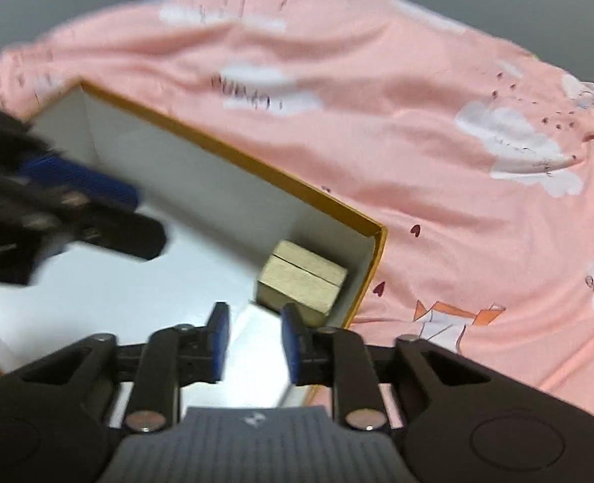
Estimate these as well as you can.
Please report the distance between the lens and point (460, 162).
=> Approx. 42.8 cm
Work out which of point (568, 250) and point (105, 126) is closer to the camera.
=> Point (105, 126)
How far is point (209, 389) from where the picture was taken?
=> Approx. 25.6 cm
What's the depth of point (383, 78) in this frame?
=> Approx. 44.7 cm
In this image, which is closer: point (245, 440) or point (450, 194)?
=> Point (245, 440)
